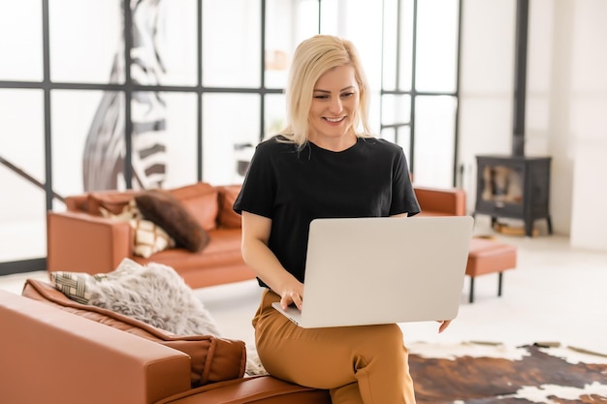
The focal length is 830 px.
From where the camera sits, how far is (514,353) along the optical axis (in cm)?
431

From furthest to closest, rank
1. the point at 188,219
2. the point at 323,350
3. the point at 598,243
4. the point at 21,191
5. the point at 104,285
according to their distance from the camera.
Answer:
the point at 598,243, the point at 21,191, the point at 188,219, the point at 104,285, the point at 323,350

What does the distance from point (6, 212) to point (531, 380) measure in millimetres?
4055

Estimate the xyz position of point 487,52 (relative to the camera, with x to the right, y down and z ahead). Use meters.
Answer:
(2.01, -1.63, 9.09)

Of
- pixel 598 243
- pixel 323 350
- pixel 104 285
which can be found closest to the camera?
pixel 323 350

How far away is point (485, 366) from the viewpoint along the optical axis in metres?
4.08

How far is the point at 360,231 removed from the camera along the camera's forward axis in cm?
196

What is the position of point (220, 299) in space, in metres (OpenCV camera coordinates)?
(-0.55, 0.65, 5.53)

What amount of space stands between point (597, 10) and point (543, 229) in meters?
2.25

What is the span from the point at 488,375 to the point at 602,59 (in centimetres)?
488

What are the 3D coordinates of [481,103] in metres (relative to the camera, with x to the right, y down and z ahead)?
(1.97, -1.10, 9.20)

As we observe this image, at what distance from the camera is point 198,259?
5.08 metres

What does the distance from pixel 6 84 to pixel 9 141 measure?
0.42m

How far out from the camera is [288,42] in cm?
788

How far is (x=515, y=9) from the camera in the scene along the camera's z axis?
8.73 meters

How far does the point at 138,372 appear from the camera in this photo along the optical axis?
1913 mm

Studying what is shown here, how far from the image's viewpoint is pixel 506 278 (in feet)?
20.6

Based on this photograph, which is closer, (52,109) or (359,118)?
(359,118)

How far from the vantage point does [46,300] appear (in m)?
2.55

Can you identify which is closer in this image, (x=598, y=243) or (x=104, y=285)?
(x=104, y=285)

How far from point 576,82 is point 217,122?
355 centimetres

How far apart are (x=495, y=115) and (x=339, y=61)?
7.10 m

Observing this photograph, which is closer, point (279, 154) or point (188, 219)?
point (279, 154)
